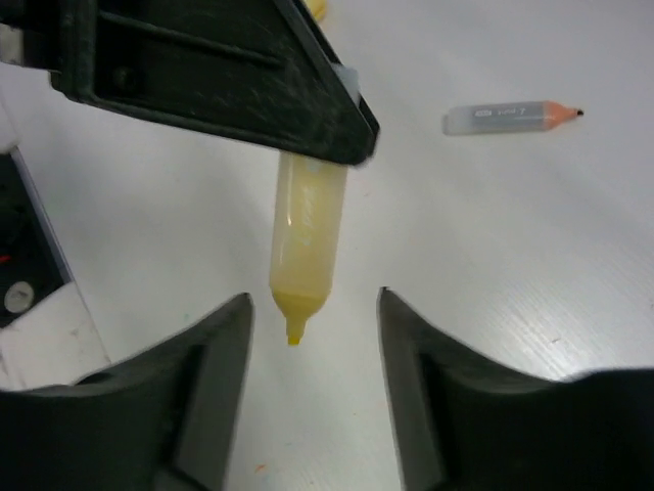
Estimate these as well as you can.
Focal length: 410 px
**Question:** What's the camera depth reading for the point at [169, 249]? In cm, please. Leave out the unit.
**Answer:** 36.4

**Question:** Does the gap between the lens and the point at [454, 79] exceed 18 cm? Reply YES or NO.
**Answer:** YES

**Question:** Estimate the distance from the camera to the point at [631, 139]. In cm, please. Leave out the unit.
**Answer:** 30.3

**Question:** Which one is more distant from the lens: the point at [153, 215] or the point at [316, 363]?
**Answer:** point at [153, 215]

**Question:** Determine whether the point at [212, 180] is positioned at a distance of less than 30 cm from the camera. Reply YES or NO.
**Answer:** NO

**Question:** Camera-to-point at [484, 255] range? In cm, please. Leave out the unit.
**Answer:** 29.9

